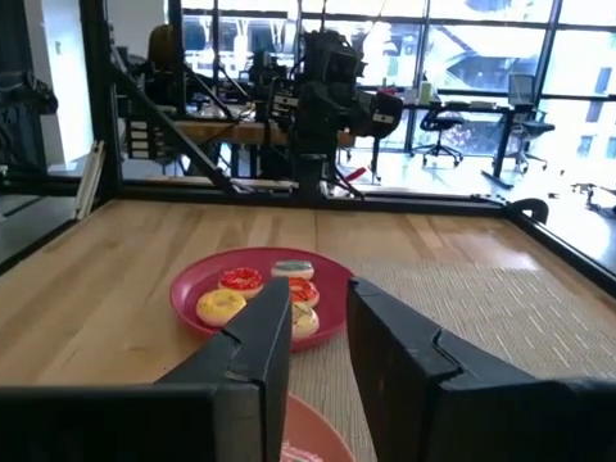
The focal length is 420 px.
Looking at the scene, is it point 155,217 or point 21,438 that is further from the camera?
point 155,217

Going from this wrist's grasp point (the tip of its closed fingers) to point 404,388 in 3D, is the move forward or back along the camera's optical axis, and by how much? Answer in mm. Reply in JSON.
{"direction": "back", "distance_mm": 38}

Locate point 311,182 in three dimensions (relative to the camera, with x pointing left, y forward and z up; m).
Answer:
(-0.005, 0.752, 0.086)

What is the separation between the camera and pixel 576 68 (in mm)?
3809

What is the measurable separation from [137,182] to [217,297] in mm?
474

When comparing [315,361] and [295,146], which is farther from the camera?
[295,146]

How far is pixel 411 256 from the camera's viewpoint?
1.951 ft

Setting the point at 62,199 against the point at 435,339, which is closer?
the point at 435,339

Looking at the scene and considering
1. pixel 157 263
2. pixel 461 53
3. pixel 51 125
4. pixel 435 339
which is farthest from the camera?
pixel 461 53

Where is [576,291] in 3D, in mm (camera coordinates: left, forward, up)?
(-326, 520, -74)

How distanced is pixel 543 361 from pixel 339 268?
0.699ft

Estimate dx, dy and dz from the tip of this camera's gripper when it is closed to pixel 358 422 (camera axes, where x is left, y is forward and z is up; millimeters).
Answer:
(-32, 197, -121)

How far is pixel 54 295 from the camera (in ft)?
1.43

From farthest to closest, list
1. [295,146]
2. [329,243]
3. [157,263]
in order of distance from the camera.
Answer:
[295,146] → [329,243] → [157,263]

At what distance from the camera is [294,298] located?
42.2 cm

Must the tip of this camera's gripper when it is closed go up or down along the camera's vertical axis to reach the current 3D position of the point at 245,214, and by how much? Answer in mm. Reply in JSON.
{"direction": "up", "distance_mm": 46}

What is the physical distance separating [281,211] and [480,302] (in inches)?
14.77

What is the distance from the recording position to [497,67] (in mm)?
3862

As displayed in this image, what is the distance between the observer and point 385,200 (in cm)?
77.9

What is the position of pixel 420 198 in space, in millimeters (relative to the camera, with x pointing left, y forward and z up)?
(-213, 810, 62)

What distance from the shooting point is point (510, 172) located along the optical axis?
415.1 cm

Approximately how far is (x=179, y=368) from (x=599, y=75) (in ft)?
15.71

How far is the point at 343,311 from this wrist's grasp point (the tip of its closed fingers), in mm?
317

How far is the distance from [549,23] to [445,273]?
411.9 cm

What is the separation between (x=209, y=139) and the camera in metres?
1.79

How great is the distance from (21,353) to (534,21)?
445.6 cm

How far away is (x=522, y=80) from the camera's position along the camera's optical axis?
12.643 feet
